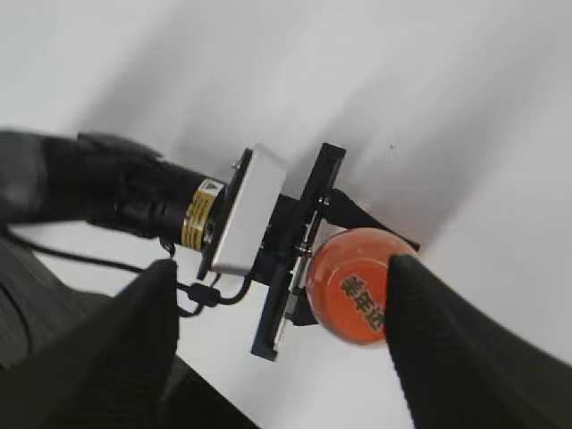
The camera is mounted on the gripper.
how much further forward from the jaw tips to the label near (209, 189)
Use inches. Approx. 7.4 in.
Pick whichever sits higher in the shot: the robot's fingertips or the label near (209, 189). The label near (209, 189) is higher in the shot.
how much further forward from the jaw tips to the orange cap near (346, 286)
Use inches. Approx. 1.4 in.
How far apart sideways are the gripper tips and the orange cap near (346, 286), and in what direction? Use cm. From here, 2.4 cm right.
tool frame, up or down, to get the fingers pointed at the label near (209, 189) Shift down.
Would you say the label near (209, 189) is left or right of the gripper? That's left.
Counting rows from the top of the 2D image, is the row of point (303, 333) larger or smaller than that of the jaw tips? The row number is larger for point (303, 333).
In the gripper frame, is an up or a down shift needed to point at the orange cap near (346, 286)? It's down.
